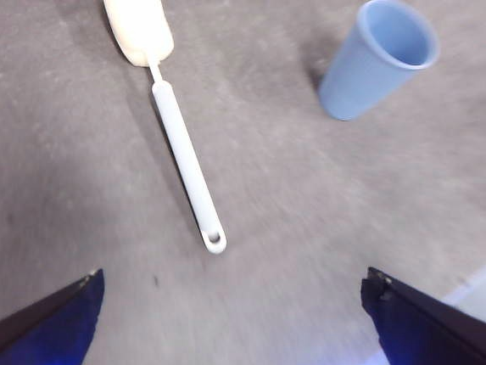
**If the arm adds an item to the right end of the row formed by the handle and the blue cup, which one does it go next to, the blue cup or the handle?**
the blue cup

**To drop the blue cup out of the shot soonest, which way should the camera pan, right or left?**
left

